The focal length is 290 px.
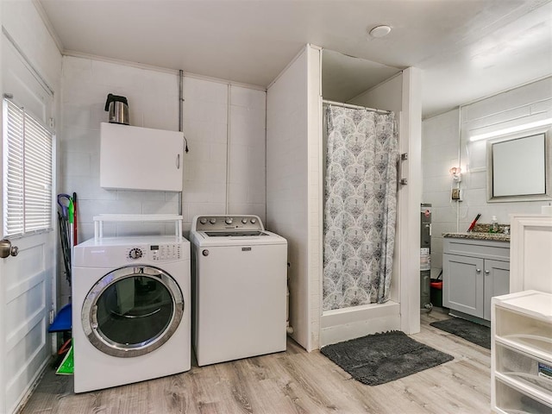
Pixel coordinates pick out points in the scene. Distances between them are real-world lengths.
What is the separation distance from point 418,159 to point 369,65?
98cm

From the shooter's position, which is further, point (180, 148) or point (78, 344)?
point (180, 148)

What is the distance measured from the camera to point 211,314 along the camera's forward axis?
2.11m

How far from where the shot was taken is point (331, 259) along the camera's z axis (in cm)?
249

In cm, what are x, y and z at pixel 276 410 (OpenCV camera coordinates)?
(0, 115, 164)

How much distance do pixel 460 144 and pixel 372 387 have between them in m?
3.09

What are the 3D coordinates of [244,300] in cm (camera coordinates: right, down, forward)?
(-24, 70, 219)

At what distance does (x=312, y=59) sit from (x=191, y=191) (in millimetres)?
1616

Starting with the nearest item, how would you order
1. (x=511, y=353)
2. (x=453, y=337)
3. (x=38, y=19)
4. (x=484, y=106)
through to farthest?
(x=511, y=353)
(x=38, y=19)
(x=453, y=337)
(x=484, y=106)

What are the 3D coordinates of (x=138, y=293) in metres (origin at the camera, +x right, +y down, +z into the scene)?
(-0.91, 0.57, 1.92)

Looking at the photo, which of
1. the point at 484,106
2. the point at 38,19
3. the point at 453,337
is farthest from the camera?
the point at 484,106

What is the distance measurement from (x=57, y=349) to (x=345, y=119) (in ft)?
9.46

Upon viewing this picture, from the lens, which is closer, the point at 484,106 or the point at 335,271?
the point at 335,271

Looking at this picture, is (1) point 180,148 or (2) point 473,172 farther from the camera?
(2) point 473,172

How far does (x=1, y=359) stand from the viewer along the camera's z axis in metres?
1.35

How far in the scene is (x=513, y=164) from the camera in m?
3.06

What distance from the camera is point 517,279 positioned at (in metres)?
1.71

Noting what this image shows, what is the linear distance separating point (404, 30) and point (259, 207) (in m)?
1.98

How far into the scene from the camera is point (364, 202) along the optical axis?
8.60ft

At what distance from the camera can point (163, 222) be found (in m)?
2.75

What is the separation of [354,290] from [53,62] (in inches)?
120

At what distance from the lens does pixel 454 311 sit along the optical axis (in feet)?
10.2

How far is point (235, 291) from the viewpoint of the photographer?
2.16 metres
